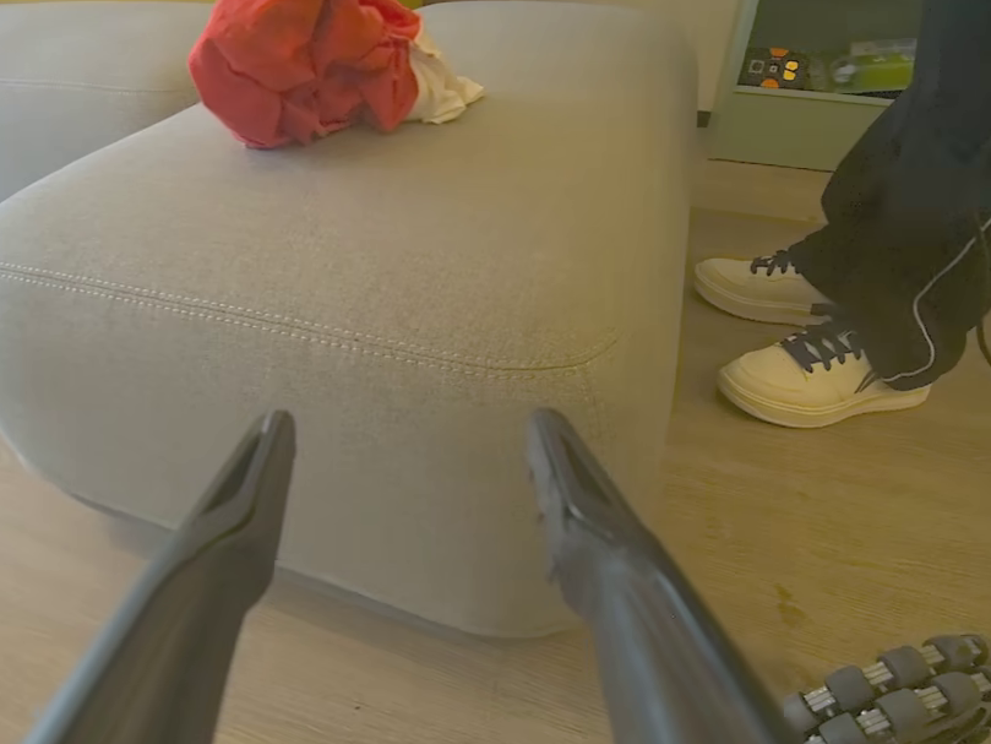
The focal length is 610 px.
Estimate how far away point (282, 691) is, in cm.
51.6
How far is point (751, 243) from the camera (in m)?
1.130
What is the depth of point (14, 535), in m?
0.649
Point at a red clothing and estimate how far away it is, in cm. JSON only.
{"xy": [298, 63], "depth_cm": 41.5}
